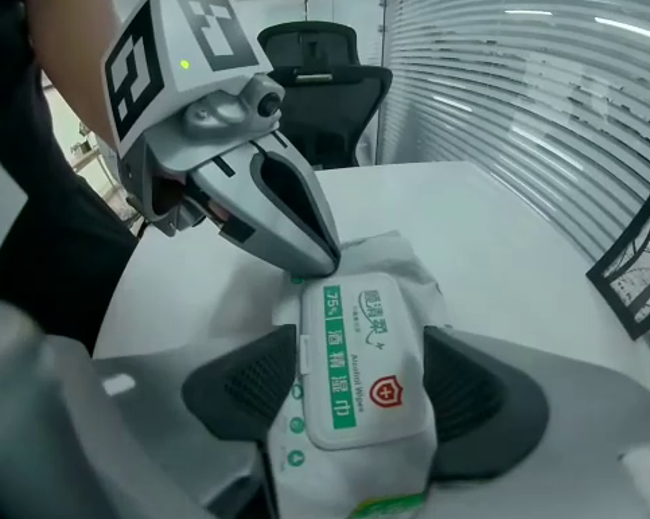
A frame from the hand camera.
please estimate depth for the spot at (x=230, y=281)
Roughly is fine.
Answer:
20 centimeters
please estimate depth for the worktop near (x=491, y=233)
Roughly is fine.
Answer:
21 centimeters
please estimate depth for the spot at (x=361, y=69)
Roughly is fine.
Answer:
43 centimeters
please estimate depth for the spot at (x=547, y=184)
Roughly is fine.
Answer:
21 centimeters
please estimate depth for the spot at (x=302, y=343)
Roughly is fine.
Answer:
12 centimeters
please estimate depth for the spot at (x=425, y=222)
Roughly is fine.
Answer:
23 centimeters
